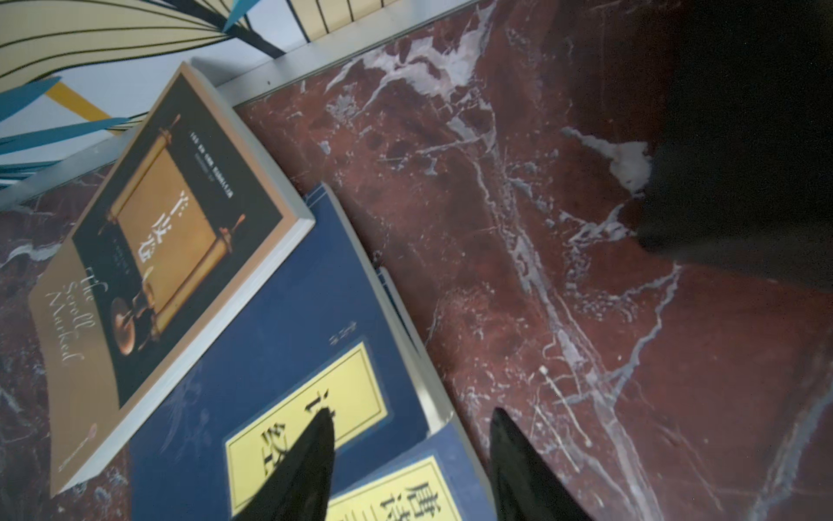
1. How far across, left or right, is the black-and-tan book at x=195, y=219 from the jaws? A rough figure will do.
Best guess: 13 cm to the left.
2. How much more forward travel do the fingers need to be level with the black-and-tan book at x=195, y=219? A rough figure will do.
Estimated 10 cm.
